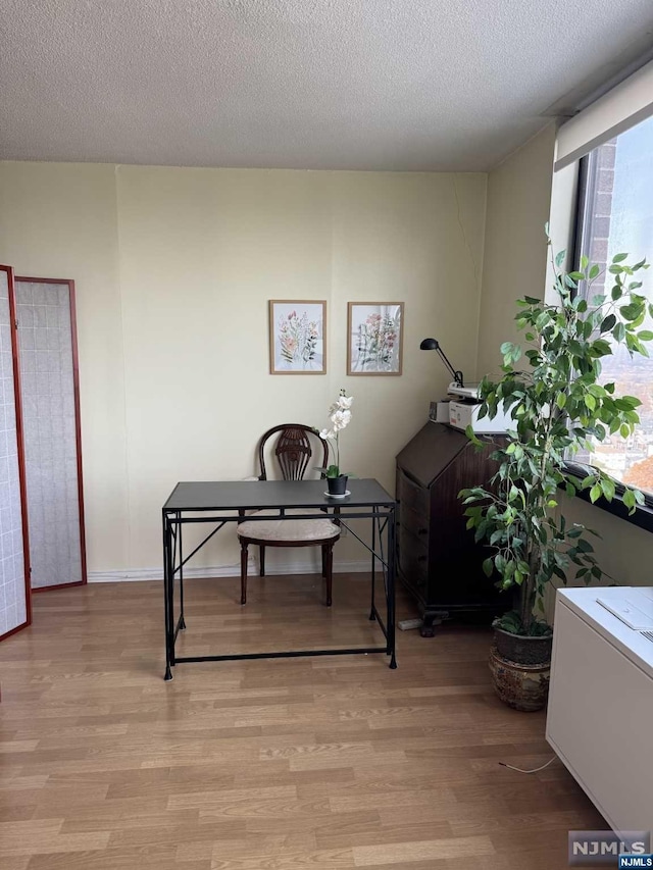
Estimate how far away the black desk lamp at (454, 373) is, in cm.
354.3
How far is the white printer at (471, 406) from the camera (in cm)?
310.9
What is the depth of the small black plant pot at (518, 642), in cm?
243.2
